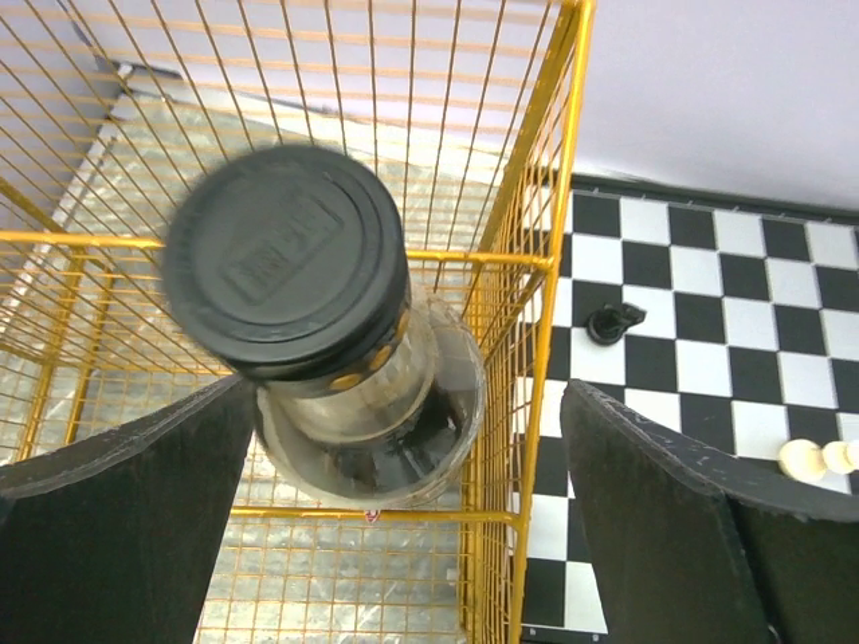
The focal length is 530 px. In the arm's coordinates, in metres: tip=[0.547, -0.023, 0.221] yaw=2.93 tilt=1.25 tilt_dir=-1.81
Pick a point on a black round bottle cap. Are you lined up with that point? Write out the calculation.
Black round bottle cap: pixel (285, 267)
Going straight down, the gripper lands at: (393, 462)
Error right in the picture ≈ -0.019 m
Error up in the picture ≈ -0.006 m (measured in the arm's xy plane; from this camera angle, the point appears above the landing spot)
Picture right, in the arm's axes = (cos(yaw), sin(yaw)) = (cos(2.93), sin(2.93)) = (-0.978, 0.210)
Picture up, in the arm's axes = (-sin(yaw), cos(yaw)) = (-0.210, -0.978)
Move = error right × picture right + error up × picture up = -0.019 × (-0.978, 0.210) + (-0.006) × (-0.210, -0.978) = (0.020, 0.002) m
Target = tip + move = (0.547, -0.023) + (0.020, 0.002) = (0.567, -0.021) m
Distance to move = √(0.020² + 0.002²) = 0.02010 m
Lined up (within 0.02 m)? 0.02010 ≥ 0.02, so no
